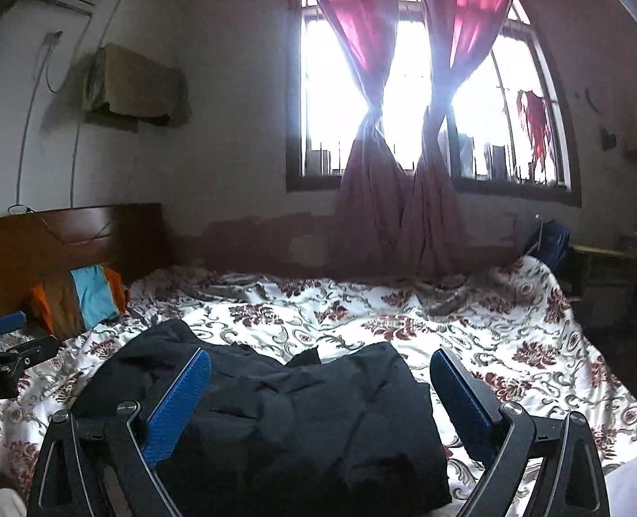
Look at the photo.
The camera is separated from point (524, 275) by 38.1 inches.
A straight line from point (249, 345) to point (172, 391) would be 24.9 inches long.
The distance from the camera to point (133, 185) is 53.6 inches.
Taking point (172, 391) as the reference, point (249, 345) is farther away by 23.4 inches.
